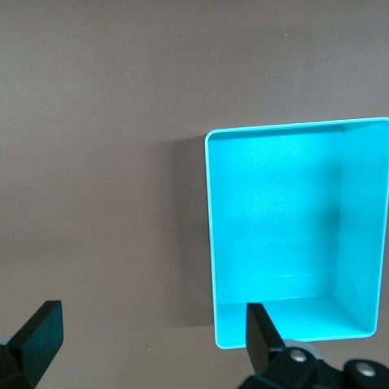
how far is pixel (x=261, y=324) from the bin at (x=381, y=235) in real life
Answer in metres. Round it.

Around 0.40 m, point to point.

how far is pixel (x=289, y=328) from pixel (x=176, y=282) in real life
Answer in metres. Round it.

Around 0.19 m, point to point.

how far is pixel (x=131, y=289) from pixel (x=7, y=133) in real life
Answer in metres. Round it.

Around 0.32 m, point to point.

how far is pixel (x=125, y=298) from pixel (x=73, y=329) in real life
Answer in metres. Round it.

Around 0.11 m, point to point.

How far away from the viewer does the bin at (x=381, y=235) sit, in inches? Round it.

Its depth is about 18 in.

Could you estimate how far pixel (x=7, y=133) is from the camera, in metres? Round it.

It's about 0.47 m away.

